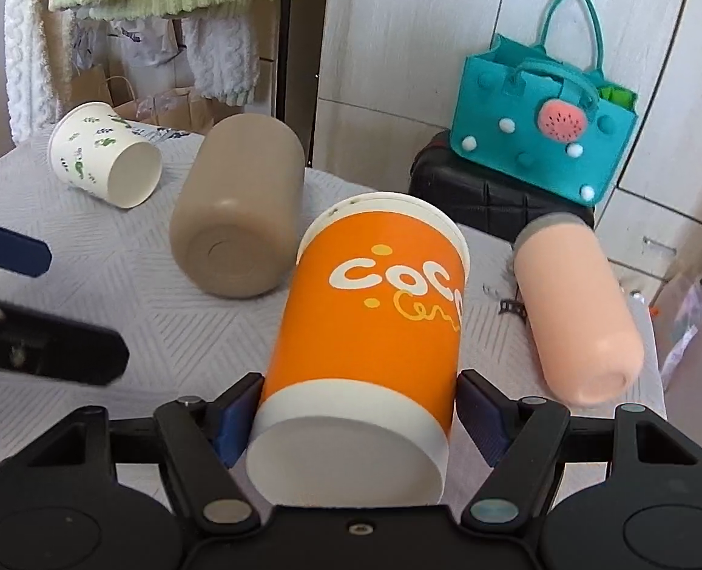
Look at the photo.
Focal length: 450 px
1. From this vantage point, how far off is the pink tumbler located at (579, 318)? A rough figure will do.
22 cm
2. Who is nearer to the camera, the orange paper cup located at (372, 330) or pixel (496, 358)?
the orange paper cup located at (372, 330)
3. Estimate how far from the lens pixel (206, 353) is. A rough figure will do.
23 cm
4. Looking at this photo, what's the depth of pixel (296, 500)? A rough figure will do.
11 cm
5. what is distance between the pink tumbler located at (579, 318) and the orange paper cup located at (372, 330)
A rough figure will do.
15 cm
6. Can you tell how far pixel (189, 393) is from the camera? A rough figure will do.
21 cm
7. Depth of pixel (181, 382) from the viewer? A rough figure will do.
22 cm
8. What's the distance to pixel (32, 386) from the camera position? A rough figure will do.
20 cm
